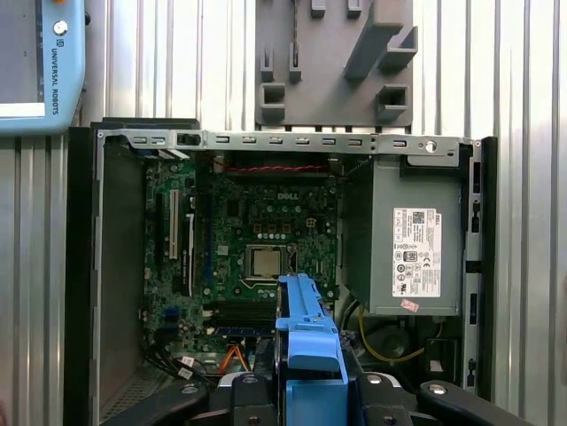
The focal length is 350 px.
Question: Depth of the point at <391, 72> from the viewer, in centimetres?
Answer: 45.7 centimetres

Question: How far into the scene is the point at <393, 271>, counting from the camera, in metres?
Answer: 0.306 metres

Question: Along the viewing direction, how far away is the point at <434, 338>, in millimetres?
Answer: 309 millimetres

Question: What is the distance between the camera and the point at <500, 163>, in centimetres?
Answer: 46.3 centimetres

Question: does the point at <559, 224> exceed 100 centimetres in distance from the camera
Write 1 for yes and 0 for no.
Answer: 0

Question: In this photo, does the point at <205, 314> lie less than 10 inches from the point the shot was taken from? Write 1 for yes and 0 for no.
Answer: 0

